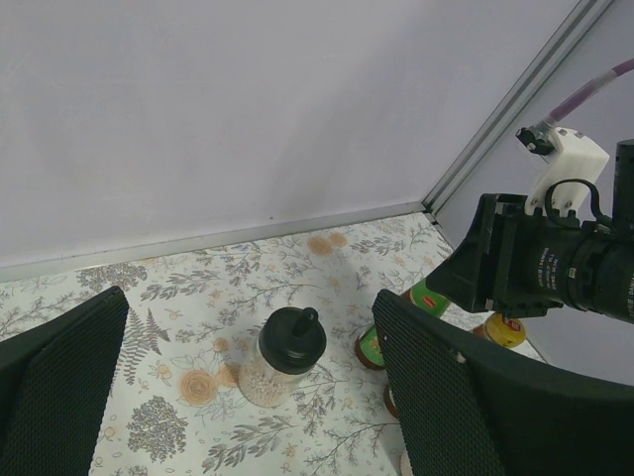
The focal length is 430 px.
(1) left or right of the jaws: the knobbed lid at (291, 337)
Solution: right
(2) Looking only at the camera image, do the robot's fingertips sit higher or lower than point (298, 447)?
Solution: higher
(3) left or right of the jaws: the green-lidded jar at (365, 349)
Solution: right
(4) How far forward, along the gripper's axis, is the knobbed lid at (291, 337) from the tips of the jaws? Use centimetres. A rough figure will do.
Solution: 11
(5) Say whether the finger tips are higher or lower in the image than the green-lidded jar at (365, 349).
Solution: higher
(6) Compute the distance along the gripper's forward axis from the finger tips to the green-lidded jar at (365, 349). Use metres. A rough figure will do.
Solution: 0.16
